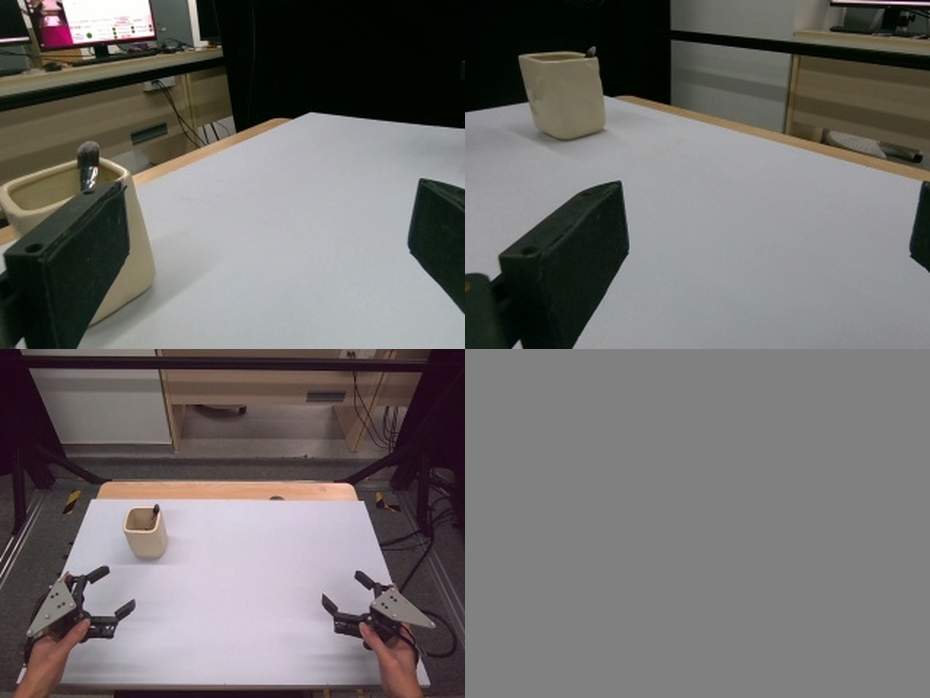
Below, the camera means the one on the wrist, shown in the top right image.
Would the cup at (562, 92) go between two walls 20 cm apart? Answer: yes
Which lies at the greater depth: the wooden desk at (928, 80) or the cup at (562, 92)? Answer: the wooden desk
